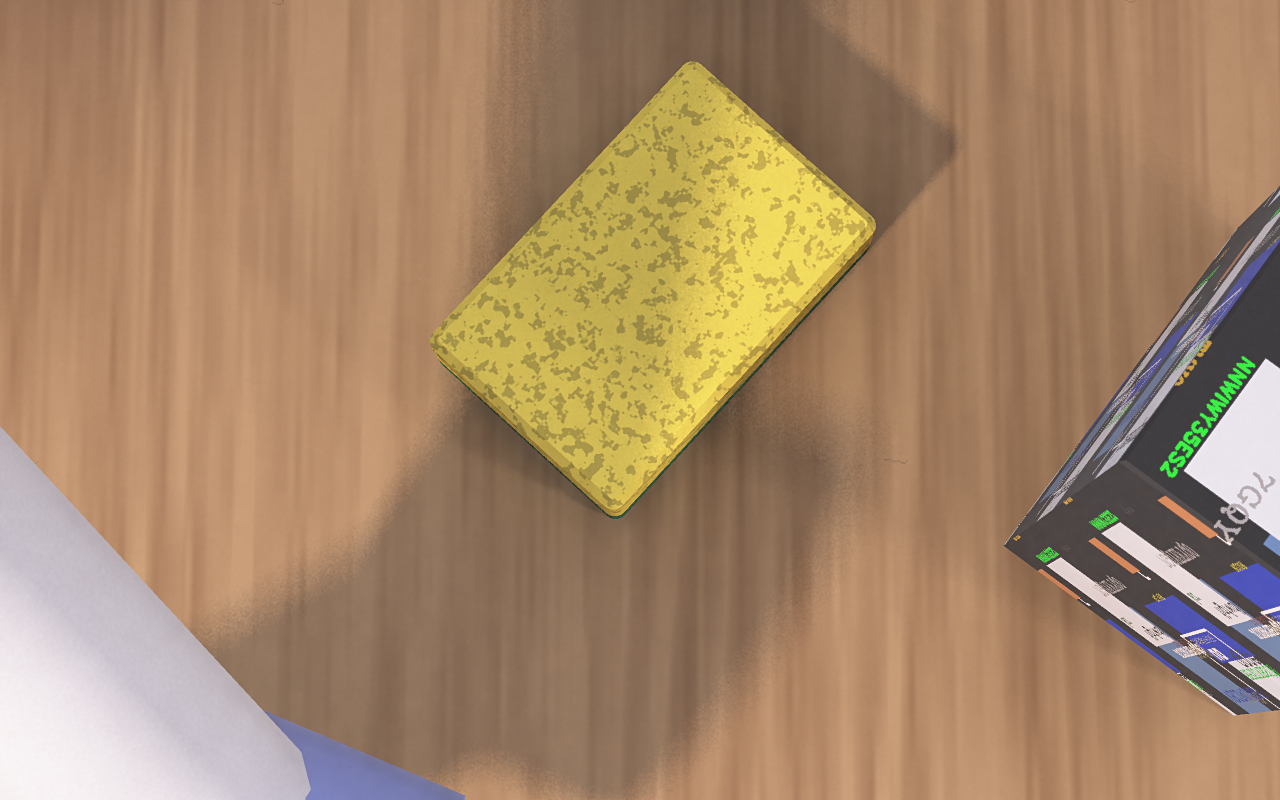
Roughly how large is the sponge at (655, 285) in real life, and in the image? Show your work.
Actual size ≈ 8.8 cm
Edge pixels: (519, 434), (788, 142)
Apparent size = √((788 - 519)² + (434 - 142)²) = 397 px
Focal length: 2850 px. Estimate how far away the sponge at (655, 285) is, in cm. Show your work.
Distance from the camera = focal length × actual size / apparent size = 2850 × 8.8 / 397 = 63.2 cm
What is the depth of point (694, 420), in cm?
62.1
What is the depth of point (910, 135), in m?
0.65
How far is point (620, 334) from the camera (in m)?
0.62
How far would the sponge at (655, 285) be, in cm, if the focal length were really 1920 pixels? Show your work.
Distance from the camera = focal length × actual size / apparent size = 1920 × 8.8 / 397 = 42.6 cm
